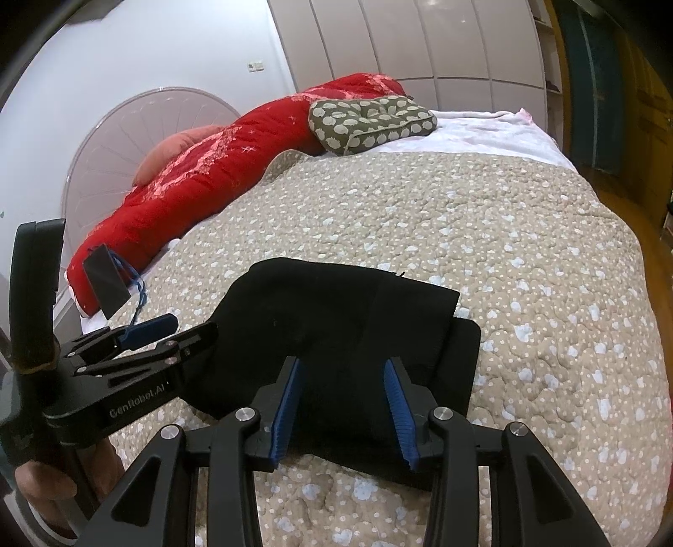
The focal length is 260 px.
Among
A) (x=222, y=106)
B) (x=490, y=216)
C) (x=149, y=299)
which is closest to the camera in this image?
(x=490, y=216)

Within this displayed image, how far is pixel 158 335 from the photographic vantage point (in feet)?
0.58

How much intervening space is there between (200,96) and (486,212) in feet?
6.07

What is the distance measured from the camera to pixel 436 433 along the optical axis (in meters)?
0.07

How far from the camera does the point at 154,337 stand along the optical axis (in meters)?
0.17

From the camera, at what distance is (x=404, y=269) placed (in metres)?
0.26

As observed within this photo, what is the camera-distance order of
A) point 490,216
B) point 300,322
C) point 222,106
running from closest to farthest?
1. point 300,322
2. point 490,216
3. point 222,106

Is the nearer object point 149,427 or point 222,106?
point 149,427

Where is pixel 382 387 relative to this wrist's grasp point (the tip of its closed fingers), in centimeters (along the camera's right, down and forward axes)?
(2.4, 1.4, 1.0)

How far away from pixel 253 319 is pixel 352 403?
0.10 metres

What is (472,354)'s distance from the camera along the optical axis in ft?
0.51

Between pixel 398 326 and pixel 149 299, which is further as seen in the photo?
pixel 149 299

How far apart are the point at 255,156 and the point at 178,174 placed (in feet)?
0.83

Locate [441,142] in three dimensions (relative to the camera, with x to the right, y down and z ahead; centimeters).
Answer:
(29.1, -44.1, 59.6)

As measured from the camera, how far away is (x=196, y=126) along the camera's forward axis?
47.50 inches

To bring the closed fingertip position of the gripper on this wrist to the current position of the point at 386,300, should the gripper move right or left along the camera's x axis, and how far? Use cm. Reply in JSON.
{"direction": "right", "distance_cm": 3.0}

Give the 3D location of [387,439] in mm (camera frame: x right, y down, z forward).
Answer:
(27, 78, 125)

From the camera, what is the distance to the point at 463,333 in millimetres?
164

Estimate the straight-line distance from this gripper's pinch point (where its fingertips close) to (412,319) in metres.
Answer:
0.06

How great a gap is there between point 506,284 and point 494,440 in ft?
0.62

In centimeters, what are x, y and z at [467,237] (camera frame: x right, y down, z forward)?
(15.2, -7.0, 27.1)

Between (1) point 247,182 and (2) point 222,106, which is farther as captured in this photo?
(2) point 222,106

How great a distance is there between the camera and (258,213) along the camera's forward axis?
0.47m

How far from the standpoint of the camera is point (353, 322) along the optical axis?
167 millimetres

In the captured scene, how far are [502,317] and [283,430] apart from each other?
0.19 metres

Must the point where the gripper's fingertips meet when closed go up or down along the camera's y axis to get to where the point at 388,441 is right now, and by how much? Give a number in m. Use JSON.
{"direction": "down", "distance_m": 0.042}

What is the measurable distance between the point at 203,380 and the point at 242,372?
3.5 centimetres
